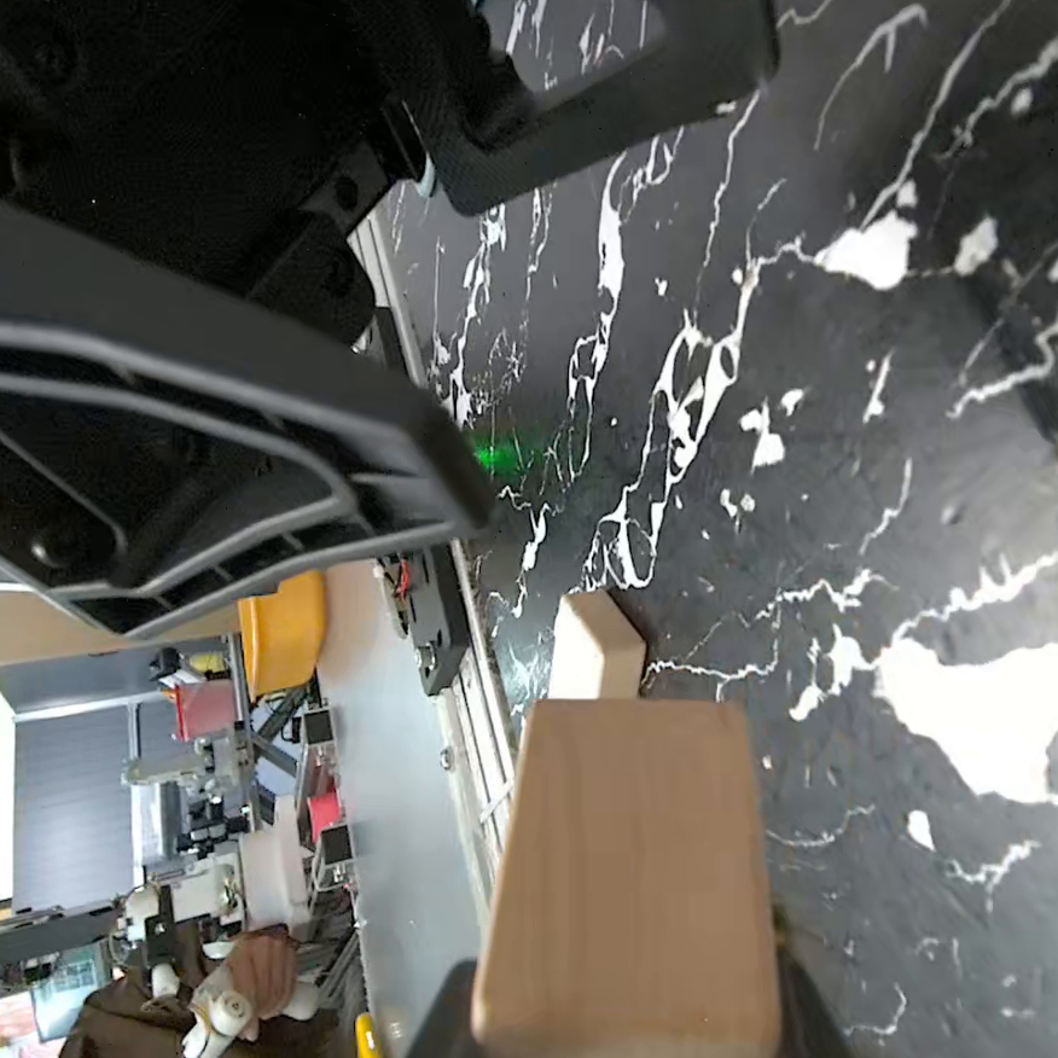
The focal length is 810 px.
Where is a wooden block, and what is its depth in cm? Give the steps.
Pixel: (625, 978)
Edge pixels: (483, 956), (775, 974)
Size in pixels = √((775 − 483)² + (974 − 956)²) = 293 px
True size ≈ 2.8 cm
Distance = focal length × true size / size in pixels = 810 × 2.8 / 293 = 7.7 cm
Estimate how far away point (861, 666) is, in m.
0.153
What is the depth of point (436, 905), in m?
0.482
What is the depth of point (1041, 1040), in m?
0.126
